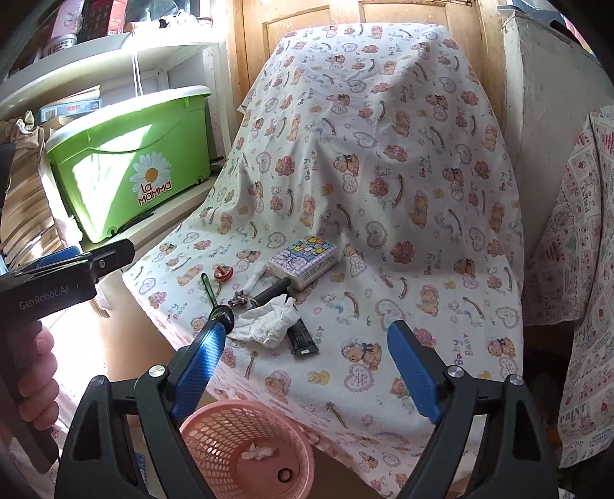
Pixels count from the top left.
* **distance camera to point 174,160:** 48.2 cm
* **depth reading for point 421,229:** 26.8 cm
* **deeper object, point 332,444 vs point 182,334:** Point 332,444
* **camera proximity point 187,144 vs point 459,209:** Point 459,209
